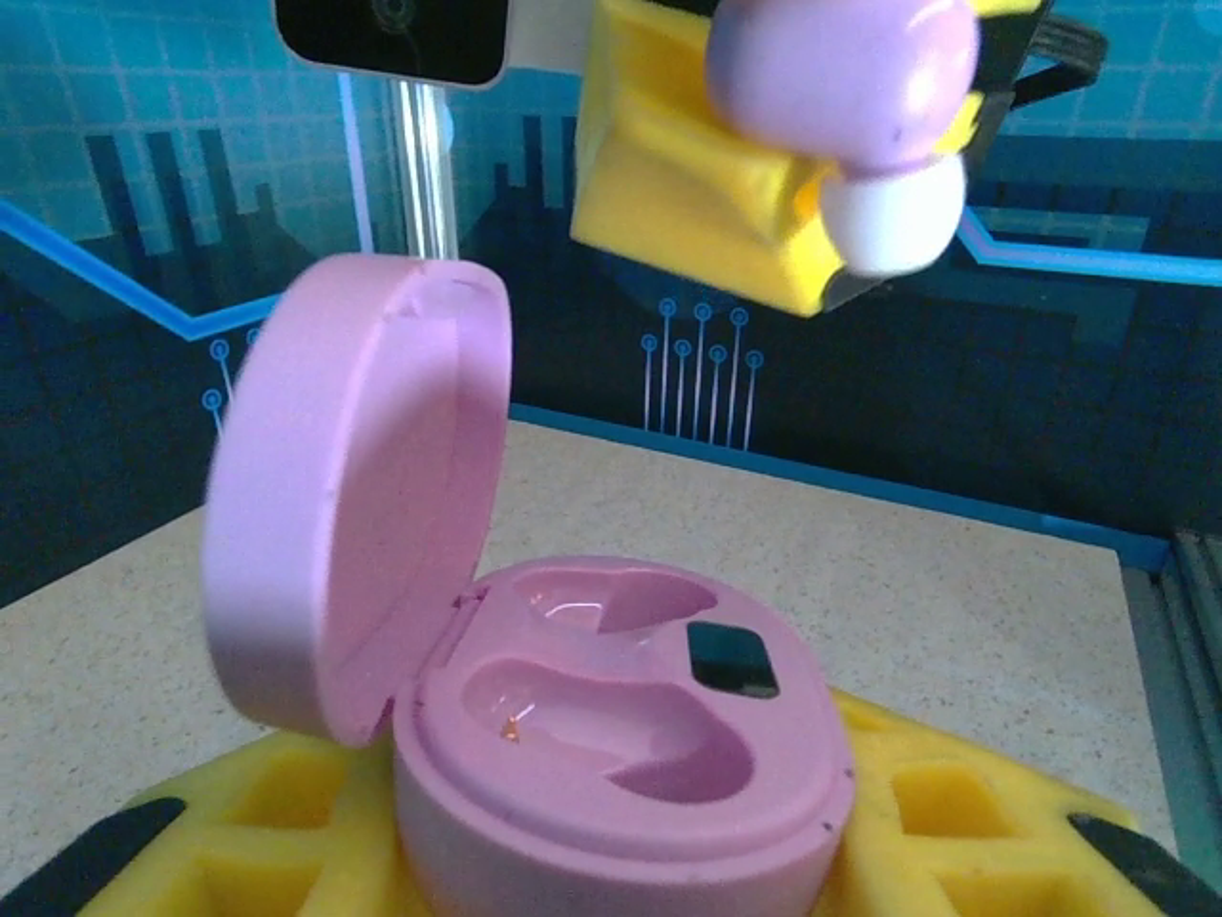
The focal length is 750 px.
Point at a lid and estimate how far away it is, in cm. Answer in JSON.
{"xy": [302, 486], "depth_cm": 5.4}
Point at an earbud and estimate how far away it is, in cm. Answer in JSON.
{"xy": [860, 85], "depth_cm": 5.5}
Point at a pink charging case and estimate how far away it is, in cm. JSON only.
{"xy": [621, 744], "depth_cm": 6.9}
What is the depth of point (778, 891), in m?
0.058
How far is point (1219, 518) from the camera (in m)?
0.579
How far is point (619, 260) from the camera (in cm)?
73.0
